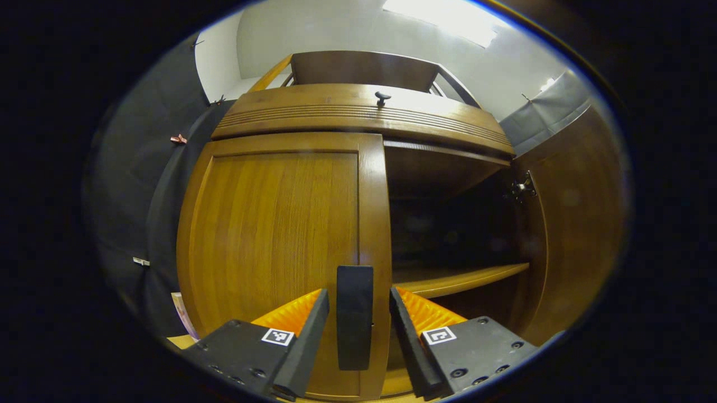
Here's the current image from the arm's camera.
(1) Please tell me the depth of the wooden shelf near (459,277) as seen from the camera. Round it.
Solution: Approximately 10 inches.
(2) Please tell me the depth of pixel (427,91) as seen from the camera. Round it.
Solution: Approximately 24 inches.
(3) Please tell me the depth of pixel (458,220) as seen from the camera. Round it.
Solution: Approximately 19 inches.
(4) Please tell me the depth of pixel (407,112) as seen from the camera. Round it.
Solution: Approximately 10 inches.
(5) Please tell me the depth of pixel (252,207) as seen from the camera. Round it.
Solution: Approximately 7 inches.
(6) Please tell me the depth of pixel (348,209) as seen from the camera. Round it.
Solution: Approximately 7 inches.
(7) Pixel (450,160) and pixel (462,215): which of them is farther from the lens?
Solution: Pixel (462,215) is farther.
